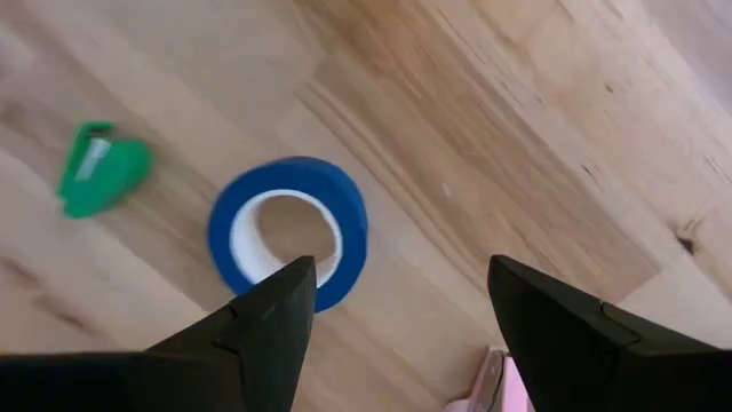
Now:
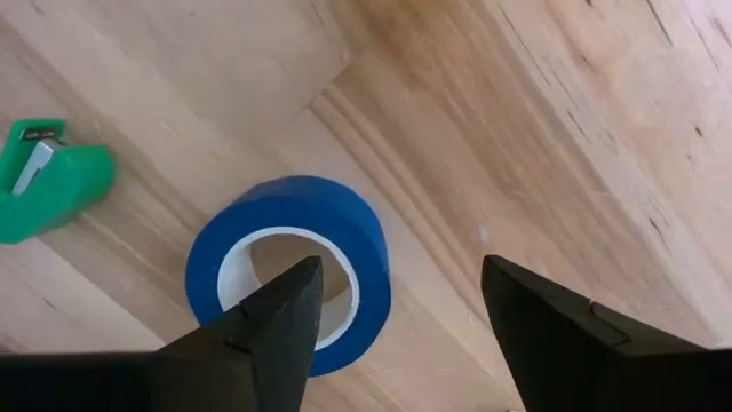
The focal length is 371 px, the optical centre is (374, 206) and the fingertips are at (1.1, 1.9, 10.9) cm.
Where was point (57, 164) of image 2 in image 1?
[109, 152]
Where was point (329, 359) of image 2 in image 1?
[321, 300]
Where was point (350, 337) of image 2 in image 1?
[336, 279]
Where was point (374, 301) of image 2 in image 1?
[354, 250]
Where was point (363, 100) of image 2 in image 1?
[337, 88]
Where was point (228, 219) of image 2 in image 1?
[236, 187]
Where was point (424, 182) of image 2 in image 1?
[394, 151]
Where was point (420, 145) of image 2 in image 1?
[386, 121]
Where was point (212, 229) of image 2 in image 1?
[224, 198]
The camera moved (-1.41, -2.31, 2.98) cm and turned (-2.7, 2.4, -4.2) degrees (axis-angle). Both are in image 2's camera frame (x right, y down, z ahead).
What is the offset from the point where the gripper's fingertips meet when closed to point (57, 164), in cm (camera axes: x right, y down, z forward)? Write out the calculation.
In image 1: (109, 152)
Lens distortion: small
Corrected for the turn = (109, 152) rotated by (2.7, -2.4, 4.2) degrees = (88, 111)
Shift in y = 111 − 164 = -53 px
Pixels from centre = 111 − 206 = -95 px
Depth = (focal length × move down − pixels from centre × move ahead) / shift = (371 × (-2.31) − (-95) × 2.98) / (-53) = (-857.01 − (-283.1)) / (-53) = -573.91 / (-53) = 10.8 cm
Right of the camera = (x − centre x) × depth / focal length = (57 − 374) × 10.8 / 371 = -9.2 cm
Down from the camera = (y − centre y) × depth / focal length = (164 − 206) × 10.8 / 371 = -1.2 cm
Offset = (right, down, depth) − fingertips = (-9.2, -1.2, 10.8) − (1.1, 1.9, 10.9) = (-10.3, -3.1, -0.1) cm
Between the fingers? no
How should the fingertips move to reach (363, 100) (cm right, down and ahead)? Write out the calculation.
In image 1: (337, 88)
Lens distortion: small
Corrected for the turn = (337, 88) rotated by (2.7, -2.4, 4.2) degrees = (330, 65)
Shift in y = 65 − 100 = -35 px
Pixels from centre = 65 − 206 = -141 px
Depth = (focal length × move down − pixels from centre × move ahead) / shift = (371 × (-2.31) − (-141) × 2.98) / (-35) = (-857.01 − (-420.18)) / (-35) = -436.83 / (-35) = 12.5 cm
Right of the camera = (x − centre x) × depth / focal length = (363 − 374) × 12.5 / 371 = -0.4 cm
Down from the camera = (y − centre y) × depth / focal length = (100 − 206) × 12.5 / 371 = -3.6 cm
Offset = (right, down, depth) − fingertips = (-0.4, -3.6, 12.5) − (1.1, 1.9, 10.9) = (-1.5, -5.5, 1.6) cm
Between the fingers? no
